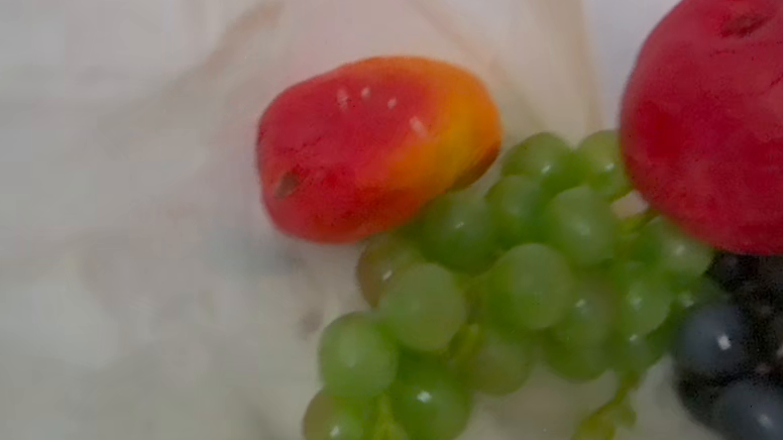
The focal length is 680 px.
Q1. Between the red apple near 771,111 and the red-yellow mango near 372,145, what's the distance? Reply in plain English.
A1. About 8.4 cm.

Q2. How wide does the red-yellow mango near 372,145 measure? Reply in plain English.
A2. 4.1 cm wide.

Q3. Estimate the actual length of the red-yellow mango near 372,145. Reply in plain English.
A3. Probably 6.5 cm.

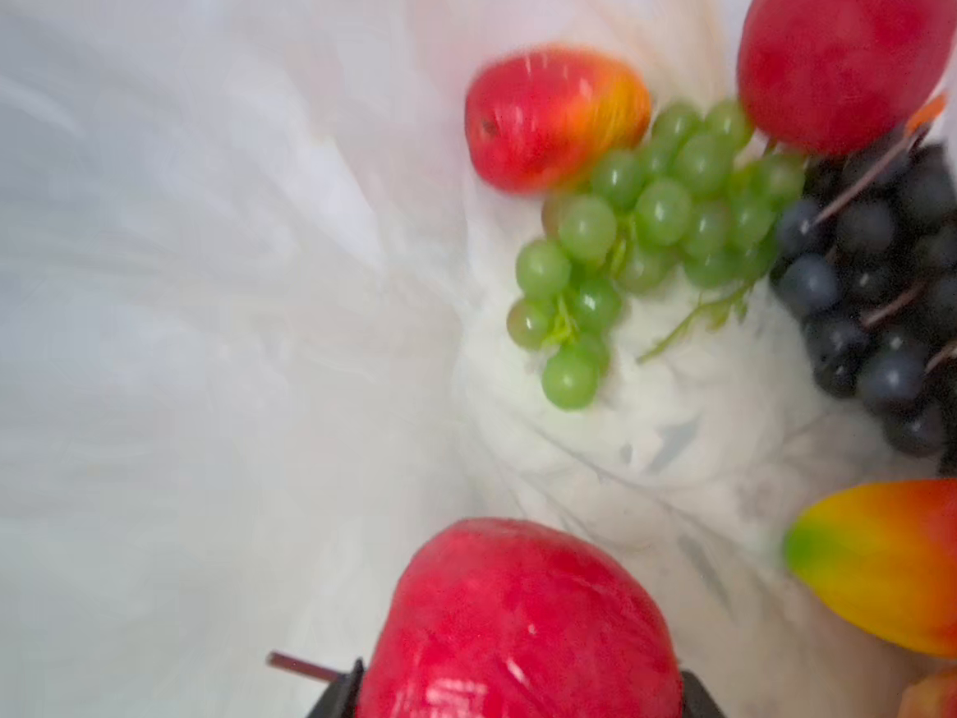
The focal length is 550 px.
Q4. Between the apple-like red fruit near 845,29 and the mango near 550,121, what's the distance? Reply in plain English.
A4. About 8.3 cm.

Q5. Estimate the actual length of the mango near 550,121. Reply in plain English.
A5. Probably 6.6 cm.

